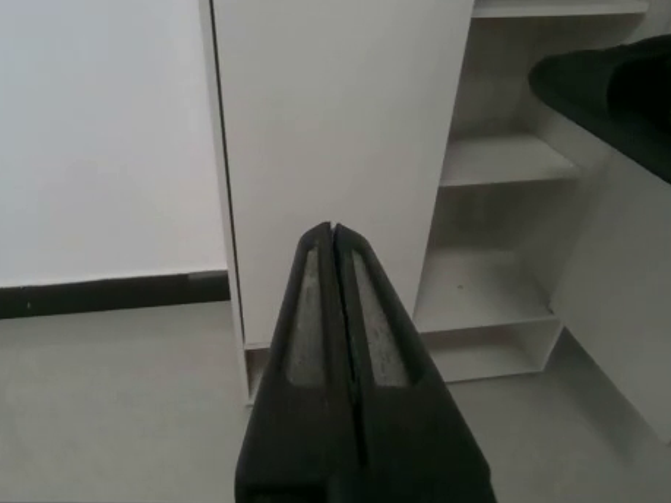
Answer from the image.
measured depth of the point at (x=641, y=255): 53.7 centimeters
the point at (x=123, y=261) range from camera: 71.9 centimeters
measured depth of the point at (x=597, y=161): 58.1 centimeters
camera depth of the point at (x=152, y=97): 60.7 centimeters
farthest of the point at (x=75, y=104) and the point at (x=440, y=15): the point at (x=75, y=104)
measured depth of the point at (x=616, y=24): 54.2 centimeters
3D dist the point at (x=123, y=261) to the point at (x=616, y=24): 71.4 centimeters
